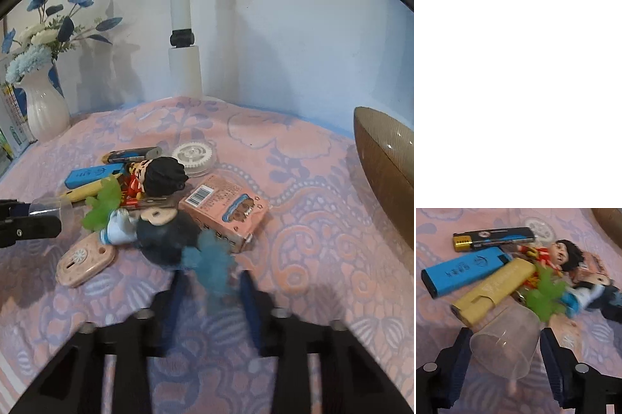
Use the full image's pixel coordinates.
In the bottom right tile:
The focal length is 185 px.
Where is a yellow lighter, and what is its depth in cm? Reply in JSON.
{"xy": [492, 292], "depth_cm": 13.9}
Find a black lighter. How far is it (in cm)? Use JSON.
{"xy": [495, 237], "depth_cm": 17.3}
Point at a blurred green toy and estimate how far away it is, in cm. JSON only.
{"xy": [543, 299], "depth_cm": 15.2}
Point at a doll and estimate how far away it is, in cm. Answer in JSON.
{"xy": [564, 258], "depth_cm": 17.3}
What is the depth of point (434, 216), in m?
0.181
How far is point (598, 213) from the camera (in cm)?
31.5
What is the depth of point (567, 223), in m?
0.296
